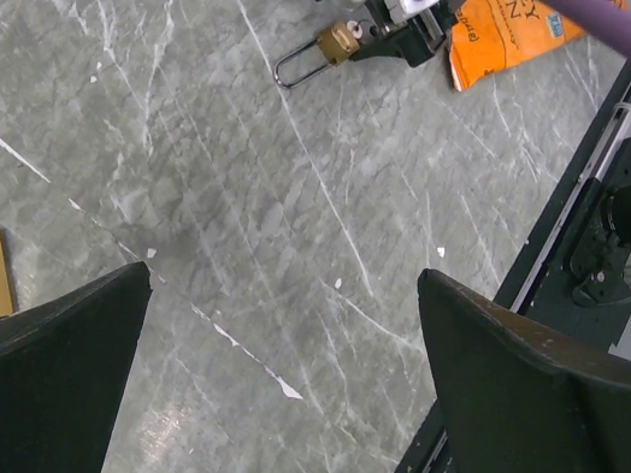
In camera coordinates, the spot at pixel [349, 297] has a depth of 37.5 centimetres.
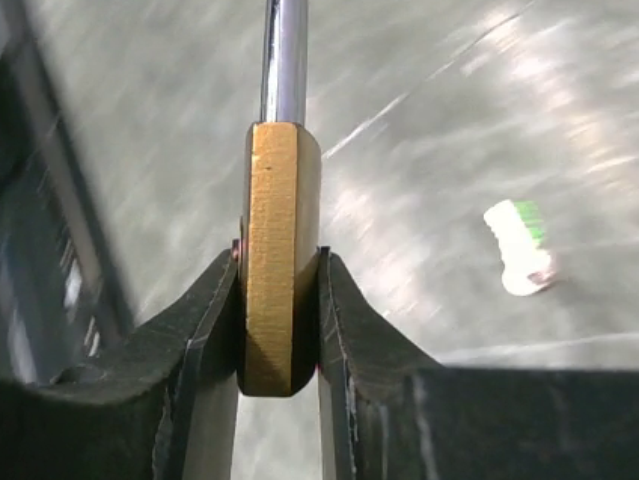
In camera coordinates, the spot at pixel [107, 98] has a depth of 42.2 centimetres.
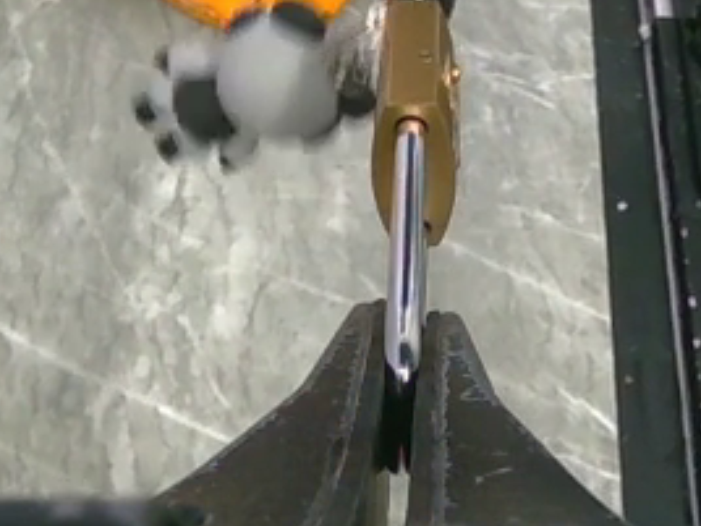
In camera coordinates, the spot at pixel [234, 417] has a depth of 43.2 centimetres.
